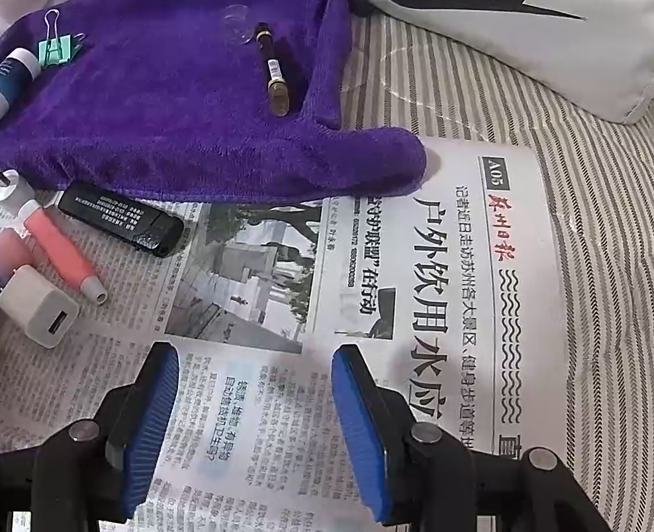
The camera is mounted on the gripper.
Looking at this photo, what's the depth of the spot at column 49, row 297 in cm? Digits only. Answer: 15
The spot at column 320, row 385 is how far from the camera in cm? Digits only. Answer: 15
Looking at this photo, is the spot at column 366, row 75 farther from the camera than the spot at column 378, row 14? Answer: No
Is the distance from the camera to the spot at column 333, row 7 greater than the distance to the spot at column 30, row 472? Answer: Yes
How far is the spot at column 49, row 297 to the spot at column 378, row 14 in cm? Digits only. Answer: 31
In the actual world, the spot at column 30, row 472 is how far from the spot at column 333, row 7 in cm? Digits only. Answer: 28
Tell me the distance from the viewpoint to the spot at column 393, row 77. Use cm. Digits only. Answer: 25
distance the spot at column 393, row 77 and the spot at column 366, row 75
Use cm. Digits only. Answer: 2
